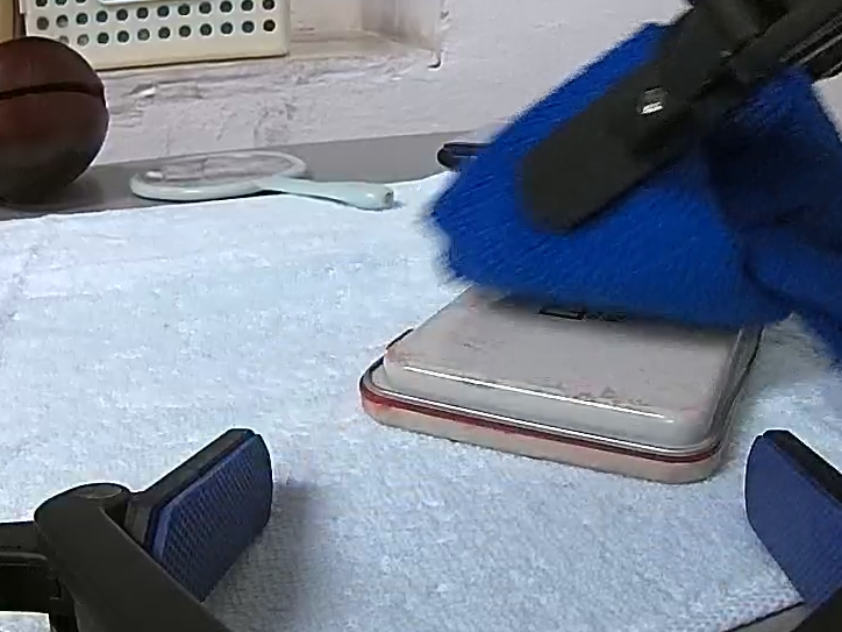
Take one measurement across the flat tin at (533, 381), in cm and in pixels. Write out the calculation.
True size ≈ 7.5 cm
Edges: (378, 358), (733, 411)
Apparent size = √((733 − 378)² + (411 − 358)²) = 359 px
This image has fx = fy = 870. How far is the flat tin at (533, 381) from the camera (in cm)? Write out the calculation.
Depth = focal length × true size ÷ apparent size = 870 × 7.5 ÷ 359 = 18.2 cm
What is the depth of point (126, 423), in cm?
18.1
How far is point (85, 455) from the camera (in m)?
0.17
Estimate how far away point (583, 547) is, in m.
0.15
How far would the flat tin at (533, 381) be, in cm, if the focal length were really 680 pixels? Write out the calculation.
Depth = focal length × true size ÷ apparent size = 680 × 7.5 ÷ 359 = 14.2 cm
